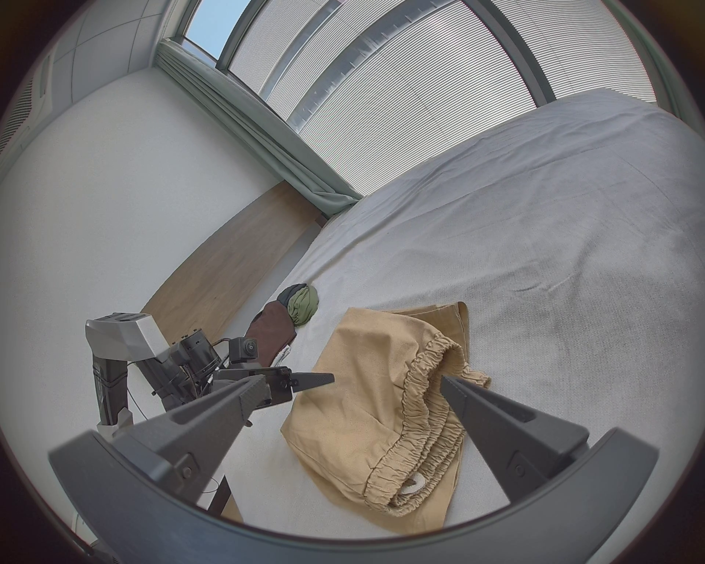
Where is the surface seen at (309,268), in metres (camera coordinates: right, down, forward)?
(-0.189, -0.061, 0.837)

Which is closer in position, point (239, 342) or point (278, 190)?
point (239, 342)

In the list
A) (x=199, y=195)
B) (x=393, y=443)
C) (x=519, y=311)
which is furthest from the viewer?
(x=199, y=195)

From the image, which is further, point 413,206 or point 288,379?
point 413,206

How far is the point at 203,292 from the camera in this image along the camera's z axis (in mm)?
816

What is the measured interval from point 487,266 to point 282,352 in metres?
0.478

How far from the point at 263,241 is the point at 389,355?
1.124 meters

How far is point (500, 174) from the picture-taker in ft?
1.095

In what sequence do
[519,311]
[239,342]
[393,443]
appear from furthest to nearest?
[239,342]
[519,311]
[393,443]

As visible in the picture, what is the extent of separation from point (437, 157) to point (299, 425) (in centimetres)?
109.4

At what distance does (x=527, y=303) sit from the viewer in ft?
0.510

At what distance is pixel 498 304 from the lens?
0.595ft

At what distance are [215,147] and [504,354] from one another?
174.2 centimetres

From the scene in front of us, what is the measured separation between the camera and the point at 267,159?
3.676ft

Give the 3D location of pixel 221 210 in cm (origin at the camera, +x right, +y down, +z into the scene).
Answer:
(-79.1, -43.6, 98.1)

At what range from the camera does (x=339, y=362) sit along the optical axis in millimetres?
270

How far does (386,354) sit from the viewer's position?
205 mm

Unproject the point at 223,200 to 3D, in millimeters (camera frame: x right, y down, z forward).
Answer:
(-803, -513, 993)

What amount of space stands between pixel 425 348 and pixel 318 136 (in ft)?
4.543

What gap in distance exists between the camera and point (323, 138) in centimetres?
106.1

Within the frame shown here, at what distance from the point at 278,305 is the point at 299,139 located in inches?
42.61

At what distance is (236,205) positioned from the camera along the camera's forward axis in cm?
104.6

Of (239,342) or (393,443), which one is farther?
(239,342)
